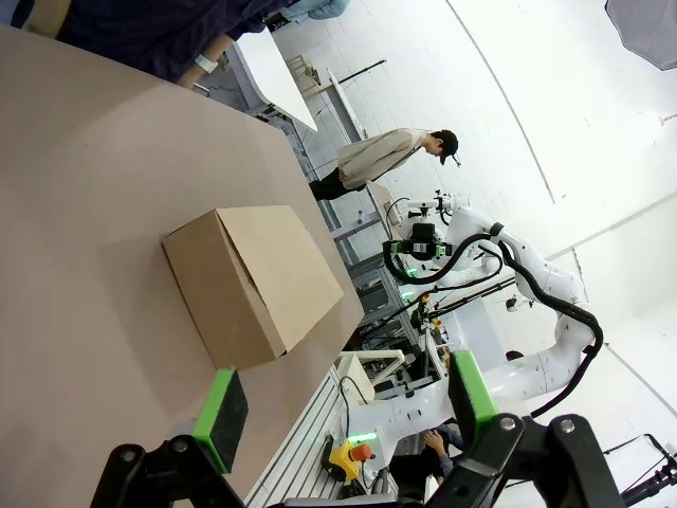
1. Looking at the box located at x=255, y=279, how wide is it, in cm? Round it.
roughly 18 centimetres
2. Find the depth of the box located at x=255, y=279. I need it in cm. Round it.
roughly 42 centimetres
